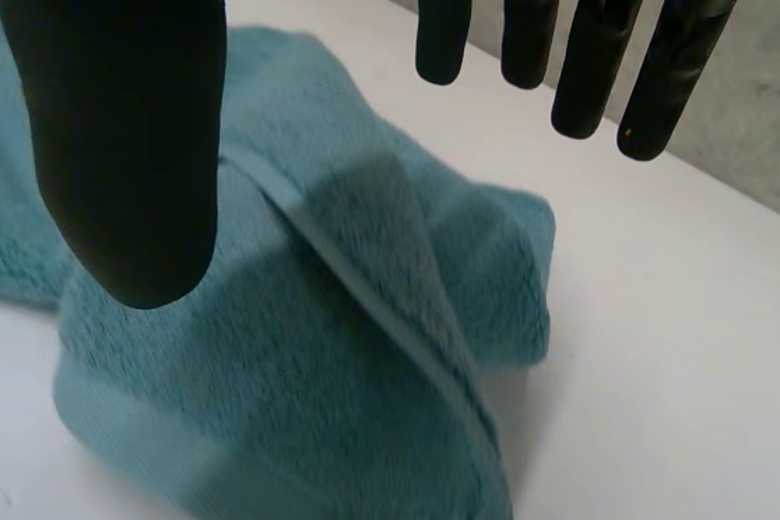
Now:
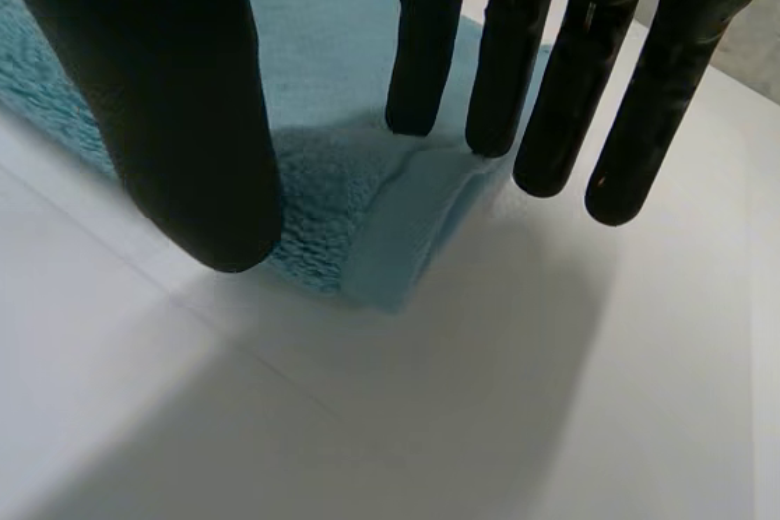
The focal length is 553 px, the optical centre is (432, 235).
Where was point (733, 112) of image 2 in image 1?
out of view
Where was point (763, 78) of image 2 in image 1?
out of view
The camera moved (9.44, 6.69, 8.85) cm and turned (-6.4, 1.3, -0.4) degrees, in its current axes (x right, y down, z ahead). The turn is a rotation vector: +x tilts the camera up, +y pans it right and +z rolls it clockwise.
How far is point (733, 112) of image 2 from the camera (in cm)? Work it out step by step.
Same point in image 1: out of view, so can't triangulate
Depth by eye ≈ 46.0 cm
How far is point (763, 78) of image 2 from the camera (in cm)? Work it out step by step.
Same point in image 1: out of view, so can't triangulate
Depth by eye ≈ 52.6 cm
